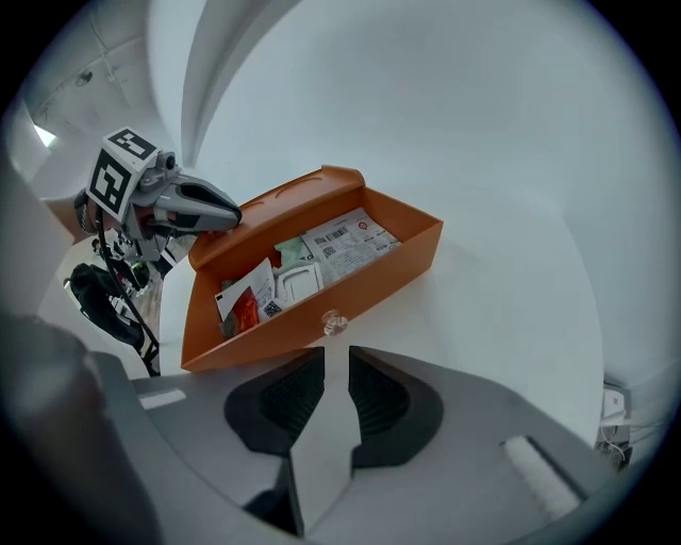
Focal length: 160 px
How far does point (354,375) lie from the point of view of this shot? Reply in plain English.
Around 3.8 in.
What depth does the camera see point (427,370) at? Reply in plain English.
Roughly 2.7 in from the viewpoint.
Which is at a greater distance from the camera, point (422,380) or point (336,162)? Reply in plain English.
My answer is point (336,162).
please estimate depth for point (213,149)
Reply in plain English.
38.6 in or so.
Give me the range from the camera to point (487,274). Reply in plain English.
Estimated at 5.8 in.
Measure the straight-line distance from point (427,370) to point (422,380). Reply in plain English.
Roughly 0.4 in.
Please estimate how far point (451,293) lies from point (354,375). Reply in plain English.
Around 5.1 in.
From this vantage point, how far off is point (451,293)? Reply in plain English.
That's 5.9 in.
